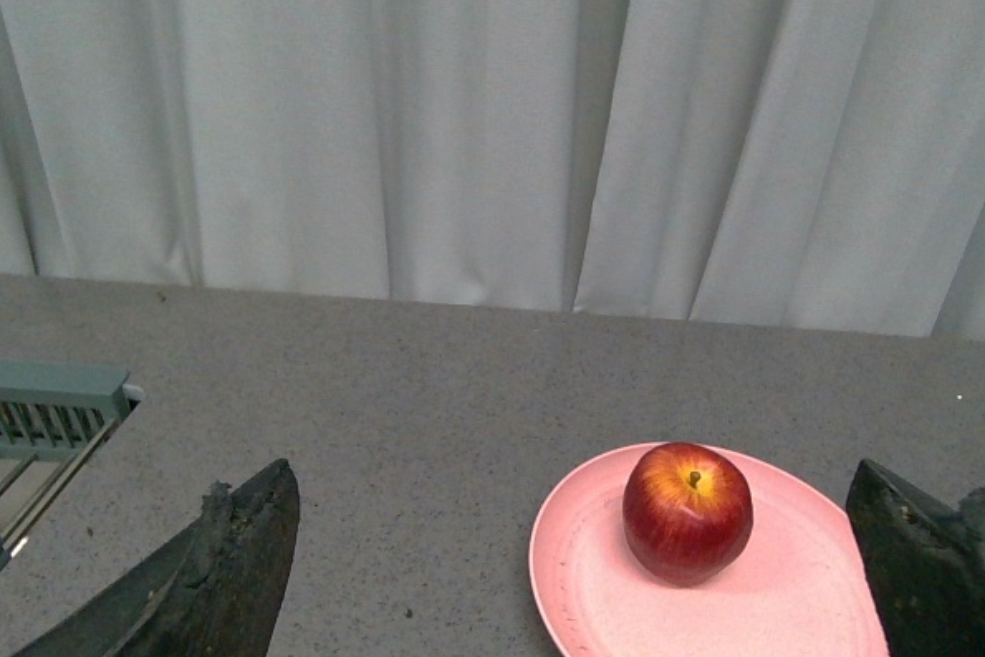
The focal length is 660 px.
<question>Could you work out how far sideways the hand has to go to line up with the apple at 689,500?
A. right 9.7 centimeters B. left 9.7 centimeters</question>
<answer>A</answer>
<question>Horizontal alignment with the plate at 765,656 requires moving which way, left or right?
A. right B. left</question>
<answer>A</answer>
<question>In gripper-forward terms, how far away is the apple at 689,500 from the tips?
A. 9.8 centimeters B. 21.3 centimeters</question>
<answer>B</answer>
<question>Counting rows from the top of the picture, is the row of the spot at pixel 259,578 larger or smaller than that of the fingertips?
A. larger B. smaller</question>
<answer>A</answer>
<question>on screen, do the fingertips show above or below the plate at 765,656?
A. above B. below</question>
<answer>A</answer>
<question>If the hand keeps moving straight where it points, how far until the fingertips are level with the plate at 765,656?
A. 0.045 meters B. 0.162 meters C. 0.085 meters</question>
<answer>B</answer>
